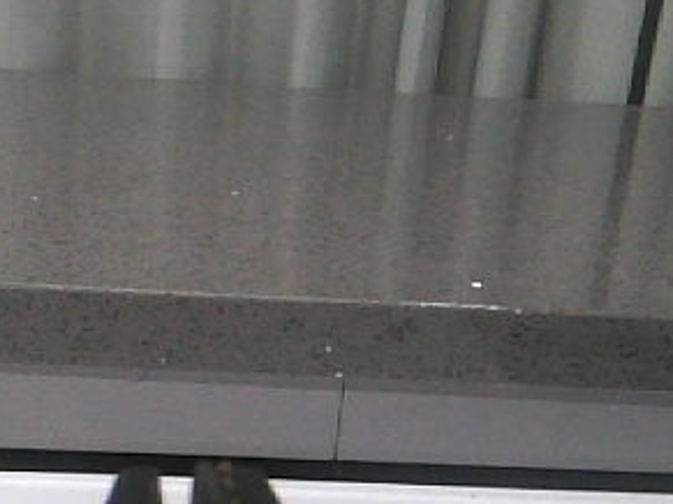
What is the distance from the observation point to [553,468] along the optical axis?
59.1cm

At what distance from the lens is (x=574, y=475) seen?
601 mm

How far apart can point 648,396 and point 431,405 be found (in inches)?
4.14

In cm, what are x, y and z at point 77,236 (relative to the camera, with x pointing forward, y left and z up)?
(58.3, 13.5, 0.8)

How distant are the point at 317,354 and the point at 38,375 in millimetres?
134

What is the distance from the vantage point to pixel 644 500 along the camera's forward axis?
582 mm

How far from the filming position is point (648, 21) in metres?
1.197

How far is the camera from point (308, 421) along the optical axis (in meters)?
0.559

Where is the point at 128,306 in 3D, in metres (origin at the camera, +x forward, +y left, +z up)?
(0.516, 0.096, -0.025)

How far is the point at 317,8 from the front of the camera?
110.4 centimetres

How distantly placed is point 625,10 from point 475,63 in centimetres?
14.7

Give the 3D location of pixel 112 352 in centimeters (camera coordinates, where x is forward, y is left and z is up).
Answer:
(52.3, 10.5, -4.7)

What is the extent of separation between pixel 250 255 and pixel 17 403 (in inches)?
5.55

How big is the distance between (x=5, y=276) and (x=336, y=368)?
0.163m

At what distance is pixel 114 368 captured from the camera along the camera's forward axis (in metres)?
0.528

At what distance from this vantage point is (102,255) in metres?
0.559

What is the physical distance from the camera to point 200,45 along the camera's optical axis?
3.612 feet

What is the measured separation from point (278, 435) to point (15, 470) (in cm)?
13.1
